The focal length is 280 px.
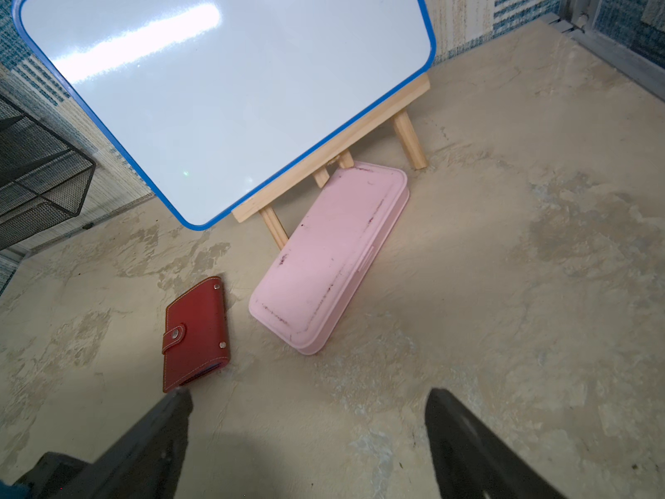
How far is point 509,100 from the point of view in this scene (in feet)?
1.125

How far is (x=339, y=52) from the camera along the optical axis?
0.255 m

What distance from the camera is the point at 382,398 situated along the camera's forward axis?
231 millimetres

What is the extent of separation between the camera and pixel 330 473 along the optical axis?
0.216 meters

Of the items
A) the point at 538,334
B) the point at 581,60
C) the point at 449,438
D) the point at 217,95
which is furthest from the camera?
the point at 581,60

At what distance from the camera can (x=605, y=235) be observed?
0.239 metres

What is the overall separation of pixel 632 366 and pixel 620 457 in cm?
5.2

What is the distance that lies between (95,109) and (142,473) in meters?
0.277

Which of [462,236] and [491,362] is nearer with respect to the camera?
[491,362]

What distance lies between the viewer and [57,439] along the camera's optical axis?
0.319 m

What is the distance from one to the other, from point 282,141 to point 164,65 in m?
0.114

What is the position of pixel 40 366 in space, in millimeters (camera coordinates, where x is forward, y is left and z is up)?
(400, 458, -171)

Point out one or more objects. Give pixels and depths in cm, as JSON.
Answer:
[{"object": "red wallet", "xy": [196, 335], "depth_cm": 30.3}, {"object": "wooden easel", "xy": [405, 134], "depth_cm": 30.8}, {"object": "pink case", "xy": [328, 263], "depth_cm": 27.6}, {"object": "whiteboard", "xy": [224, 99], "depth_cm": 24.5}]

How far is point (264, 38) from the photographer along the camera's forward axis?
0.236 meters

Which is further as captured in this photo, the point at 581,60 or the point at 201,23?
the point at 581,60

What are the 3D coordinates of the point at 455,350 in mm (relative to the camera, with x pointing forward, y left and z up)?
(232, -96, -74)

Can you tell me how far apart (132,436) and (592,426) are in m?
0.248

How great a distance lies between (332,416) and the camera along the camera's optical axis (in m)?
0.236
